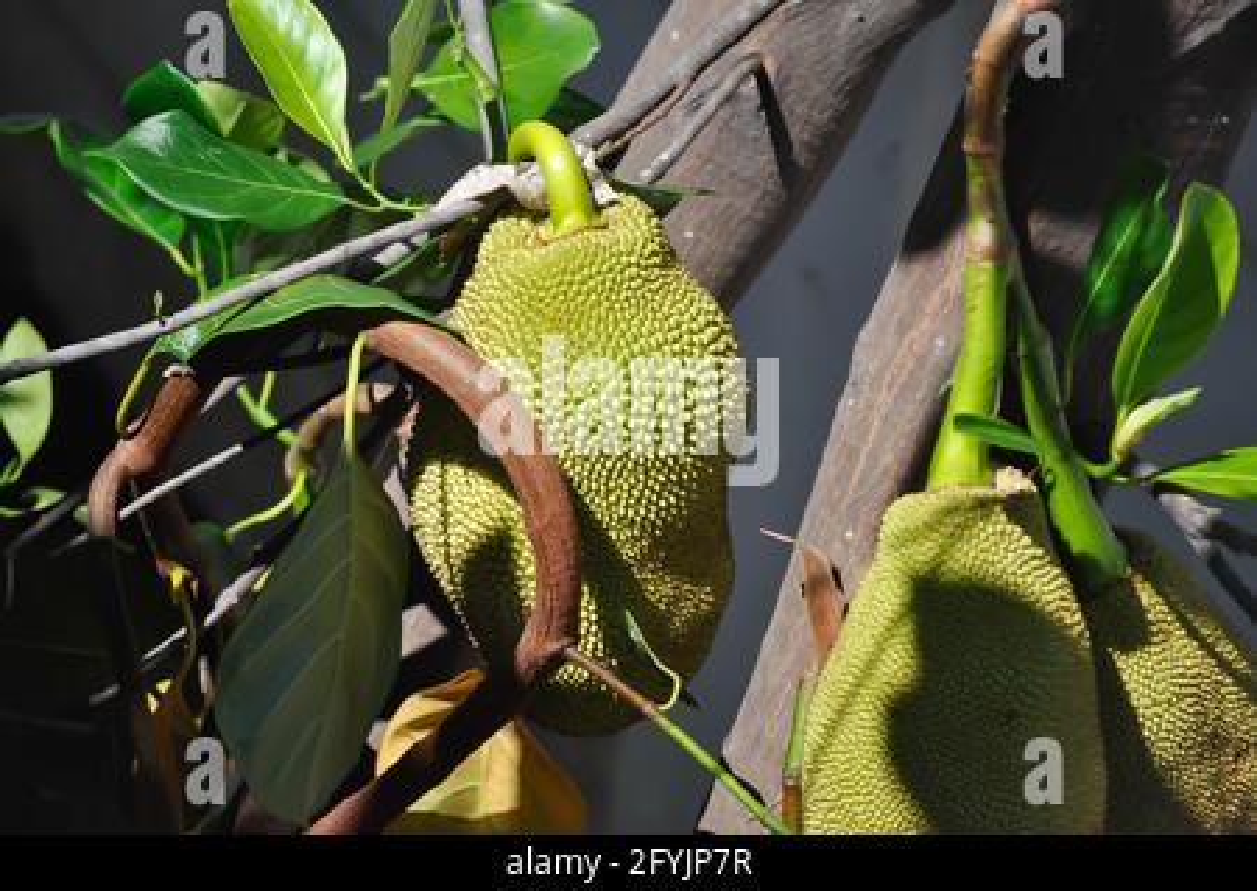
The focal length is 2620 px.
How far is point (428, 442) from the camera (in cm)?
130.3
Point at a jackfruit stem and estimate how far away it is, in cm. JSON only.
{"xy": [557, 174], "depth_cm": 129.2}
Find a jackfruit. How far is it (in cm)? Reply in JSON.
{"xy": [599, 453], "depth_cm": 126.6}
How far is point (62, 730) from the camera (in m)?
1.640
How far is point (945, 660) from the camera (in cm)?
135.8
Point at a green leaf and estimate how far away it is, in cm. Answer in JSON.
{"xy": [317, 649], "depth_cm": 126.3}
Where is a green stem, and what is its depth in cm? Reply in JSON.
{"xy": [1062, 456], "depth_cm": 142.1}
